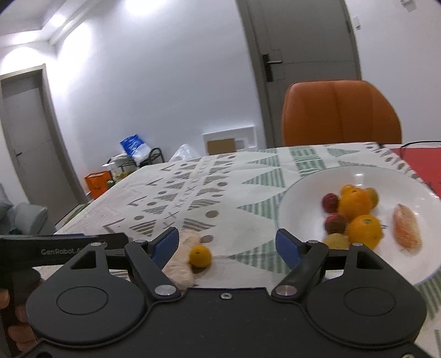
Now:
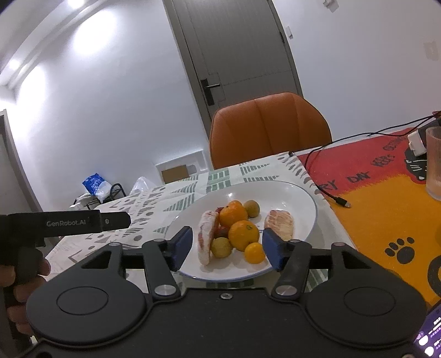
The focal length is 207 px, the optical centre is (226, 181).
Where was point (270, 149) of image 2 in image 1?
[341, 135]
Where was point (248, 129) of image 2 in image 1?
[323, 111]
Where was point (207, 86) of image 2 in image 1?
[267, 61]
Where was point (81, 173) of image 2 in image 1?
[120, 133]
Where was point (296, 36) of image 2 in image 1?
[364, 28]
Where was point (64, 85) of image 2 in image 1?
[112, 43]
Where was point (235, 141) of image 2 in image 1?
[309, 120]
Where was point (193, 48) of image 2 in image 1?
[256, 20]
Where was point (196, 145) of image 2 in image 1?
[248, 120]
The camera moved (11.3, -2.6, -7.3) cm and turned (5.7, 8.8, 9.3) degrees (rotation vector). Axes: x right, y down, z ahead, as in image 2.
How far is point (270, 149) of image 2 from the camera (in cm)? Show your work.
In image 1: (341, 135)
Lens distortion: too large to triangulate
Depth ≈ 80.8 cm
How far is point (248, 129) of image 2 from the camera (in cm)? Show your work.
In image 1: (323, 111)
Lens distortion: too large to triangulate
Depth ≈ 78.2 cm
